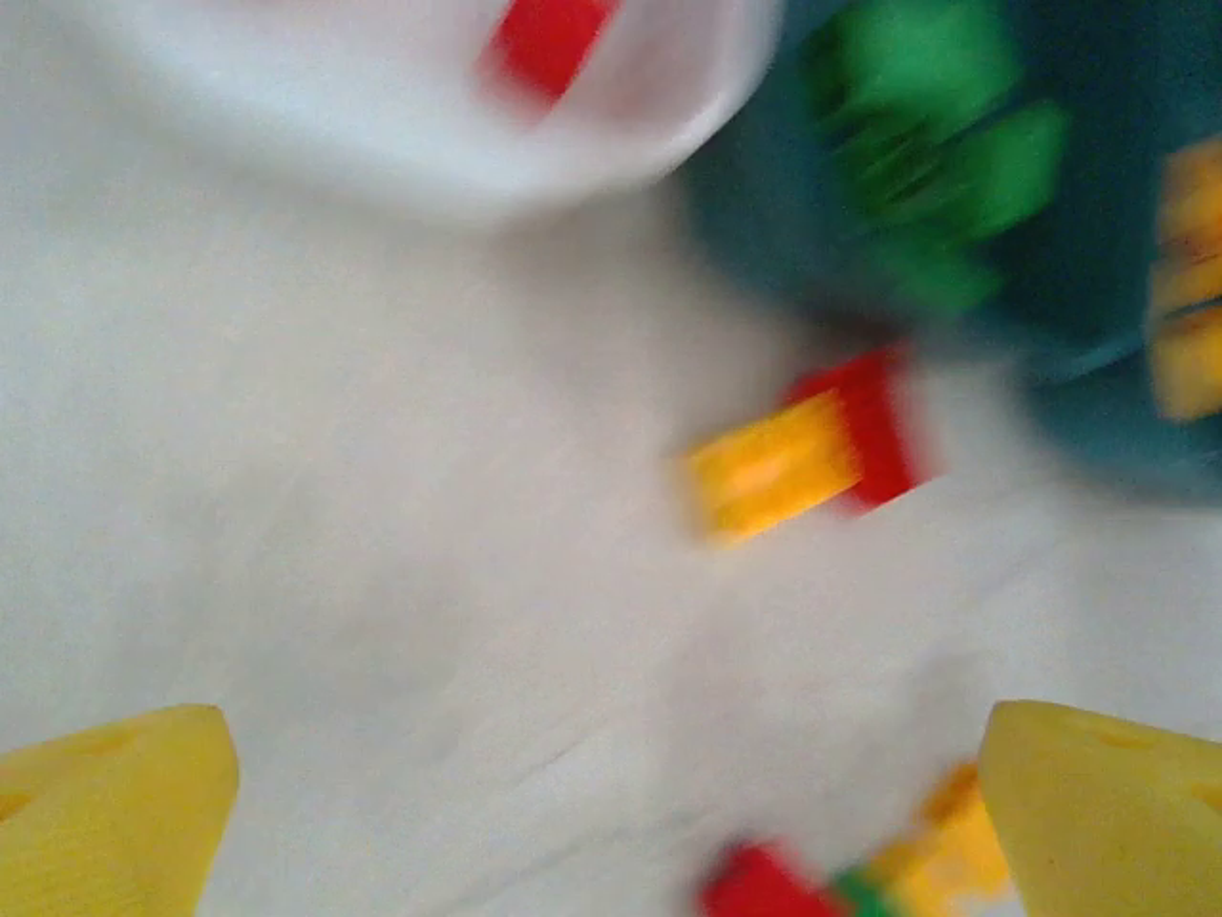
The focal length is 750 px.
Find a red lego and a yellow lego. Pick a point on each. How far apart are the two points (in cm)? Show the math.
Red lego: pixel (863, 383), depth: about 24.9 cm
Yellow lego: pixel (787, 463), depth: about 23.7 cm
Offset in the image plane: about 3.9 cm
Depth offset = 24.9 - 23.7 = 1.2 cm
Total distance = sqrt(offset in the image plane^2 + depth offset^2) = sqrt(3.9^2 + 1.2^2) = 4.1 cm
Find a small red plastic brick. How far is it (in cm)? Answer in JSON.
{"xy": [545, 39], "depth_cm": 20.5}
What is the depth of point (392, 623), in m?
0.204
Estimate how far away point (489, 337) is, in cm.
22.0
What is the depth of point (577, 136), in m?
0.222
